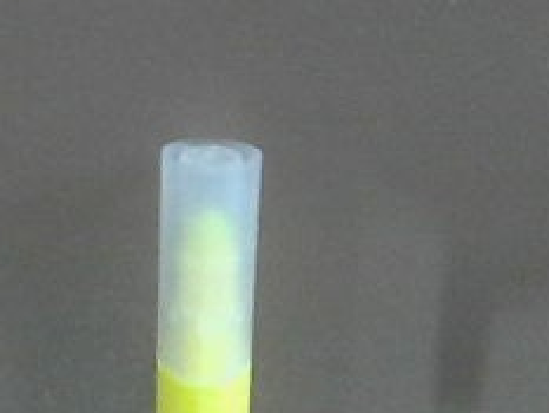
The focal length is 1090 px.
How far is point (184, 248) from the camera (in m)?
0.17
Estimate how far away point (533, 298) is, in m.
0.18
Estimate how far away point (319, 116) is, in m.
0.17
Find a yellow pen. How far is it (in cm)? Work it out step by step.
Position in the image: (210, 180)
Opposite edges: (156, 390), (247, 393)
Size in the image = sqrt((247 - 156)**2 + (393 - 390)**2) = 91 px
Real size ~ 1.5 cm
Depth = focal length * real size / size in the image = 1090 * 1.5 / 91 = 18.0 cm
